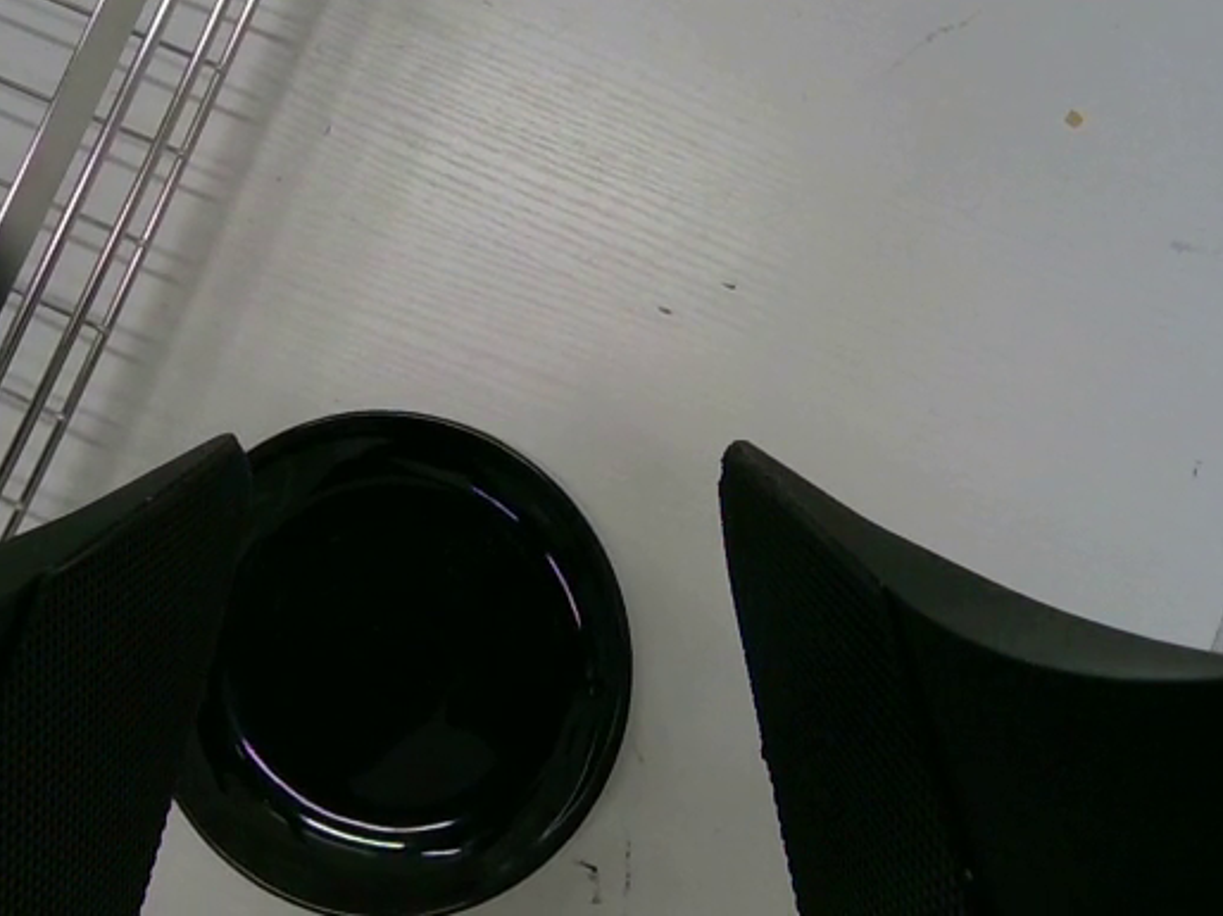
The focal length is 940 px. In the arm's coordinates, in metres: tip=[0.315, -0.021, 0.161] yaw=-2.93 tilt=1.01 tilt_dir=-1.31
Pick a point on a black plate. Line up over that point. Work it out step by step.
Black plate: at (408, 736)
Going straight down, the gripper lands at: (531, 466)
Gap right in the picture ≈ -0.038 m
Gap up in the picture ≈ -0.082 m
Picture right, in the arm's axes = (cos(yaw), sin(yaw)) = (cos(-2.93), sin(-2.93)) = (-0.978, -0.210)
Picture up, in the arm's axes = (-sin(yaw), cos(yaw)) = (0.210, -0.978)
Move = gap right × picture right + gap up × picture up = -0.038 × (-0.978, -0.210) + (-0.082) × (0.210, -0.978) = (0.020, 0.088) m
New position = tip + move = (0.315, -0.021) + (0.020, 0.088) = (0.335, 0.067) m
Length of the move = √(0.020² + 0.088²) = 0.090 m
Lined up before moving (within 0.02 m)? 0.090 ≥ 0.02, so no
